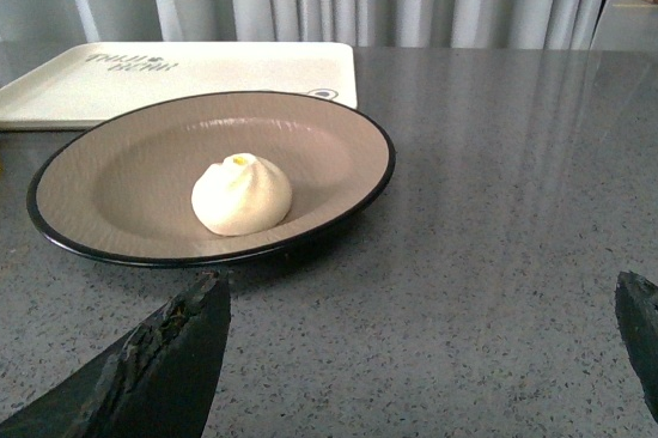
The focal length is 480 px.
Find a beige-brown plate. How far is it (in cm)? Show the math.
Position in the image: (110, 196)
Opposite edges: (28, 200), (394, 158)
Size in pixels = √((394 - 28)² + (200 - 158)²) = 368 px
True size ≈ 20.9 cm
Depth = focal length · true size / size in pixels = 480 · 20.9 / 368 = 27.3 cm
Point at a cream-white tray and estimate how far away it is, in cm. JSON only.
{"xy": [97, 81], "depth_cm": 56.2}
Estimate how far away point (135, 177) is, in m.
0.320
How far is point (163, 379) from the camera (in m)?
0.074
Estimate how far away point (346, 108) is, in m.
0.376
